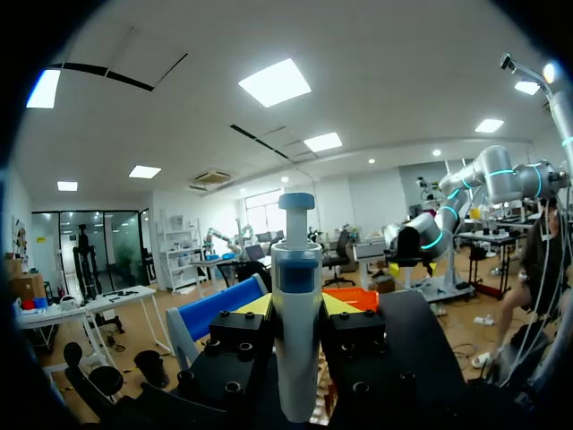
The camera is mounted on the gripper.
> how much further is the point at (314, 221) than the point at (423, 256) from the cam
About 5.25 m
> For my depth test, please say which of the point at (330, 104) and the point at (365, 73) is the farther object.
The point at (330, 104)
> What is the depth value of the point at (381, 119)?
About 2.50 m
